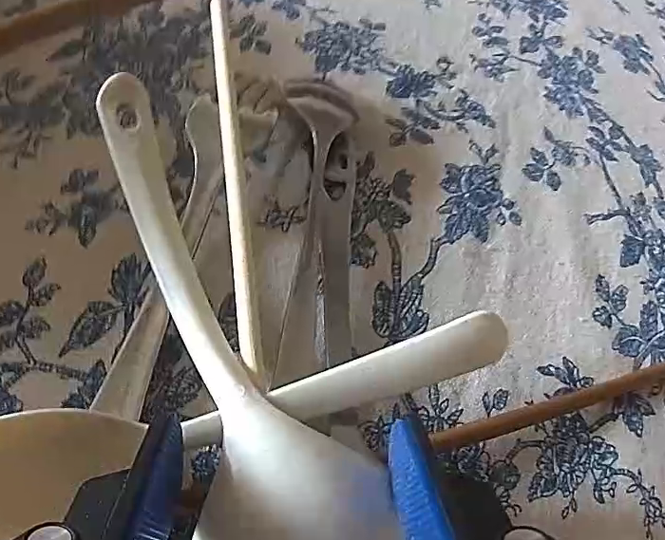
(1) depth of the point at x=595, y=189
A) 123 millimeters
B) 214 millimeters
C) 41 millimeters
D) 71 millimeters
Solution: B
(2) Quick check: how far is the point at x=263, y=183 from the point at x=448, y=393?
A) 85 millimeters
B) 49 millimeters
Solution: A
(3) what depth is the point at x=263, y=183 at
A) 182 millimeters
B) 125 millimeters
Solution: A
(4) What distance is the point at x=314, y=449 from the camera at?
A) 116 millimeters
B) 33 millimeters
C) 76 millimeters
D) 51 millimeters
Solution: A
